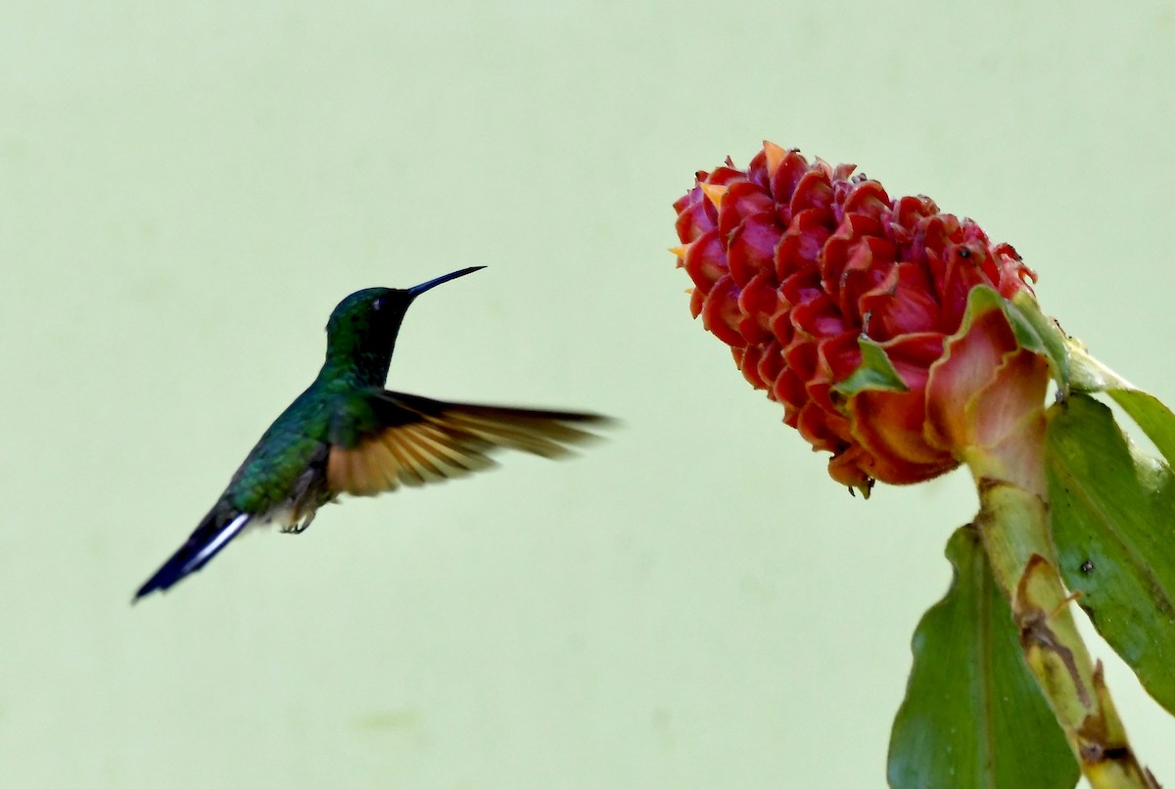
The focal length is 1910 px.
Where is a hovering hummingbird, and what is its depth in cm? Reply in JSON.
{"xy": [360, 435], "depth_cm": 47.2}
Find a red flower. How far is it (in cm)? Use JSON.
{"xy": [842, 301], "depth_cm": 35.8}
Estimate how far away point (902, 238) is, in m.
0.364
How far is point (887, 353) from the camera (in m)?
0.358
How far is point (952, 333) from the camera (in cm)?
36.0
